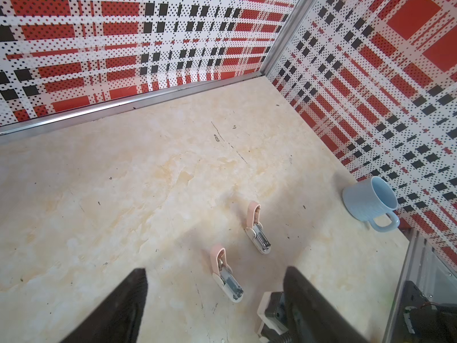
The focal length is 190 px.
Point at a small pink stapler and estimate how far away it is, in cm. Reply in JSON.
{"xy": [253, 229], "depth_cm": 40.6}
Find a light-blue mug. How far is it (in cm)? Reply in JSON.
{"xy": [370, 200], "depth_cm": 50.7}
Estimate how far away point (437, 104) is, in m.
0.502
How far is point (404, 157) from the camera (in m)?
0.592
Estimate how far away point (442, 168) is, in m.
0.542
